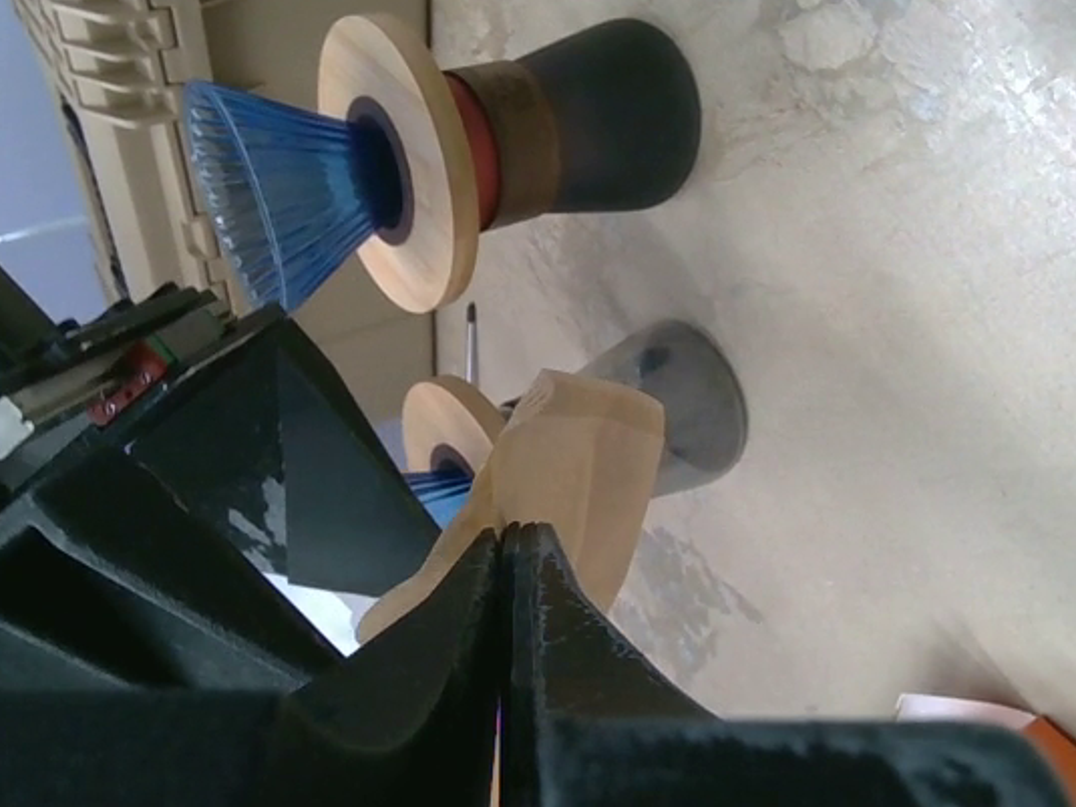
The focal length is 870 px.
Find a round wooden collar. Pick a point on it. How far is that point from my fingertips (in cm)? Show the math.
Where the fingertips would meet: at (519, 538), depth ≈ 14.8 cm
Round wooden collar: at (379, 75), depth ≈ 32.5 cm
Ahead = object depth - fingertip depth = 32.5 - 14.8 = 17.7 cm
Right of the fingertips ≈ -6.3 cm
Down from the fingertips ≈ -14.5 cm
Distance = sqrt(ahead^2 + right^2 + down^2) = sqrt(17.7^2 + (-6.3)^2 + (-14.5)^2) = 23.7 cm
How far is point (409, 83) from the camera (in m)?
0.307
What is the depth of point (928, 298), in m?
0.329
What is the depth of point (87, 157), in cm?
54.6
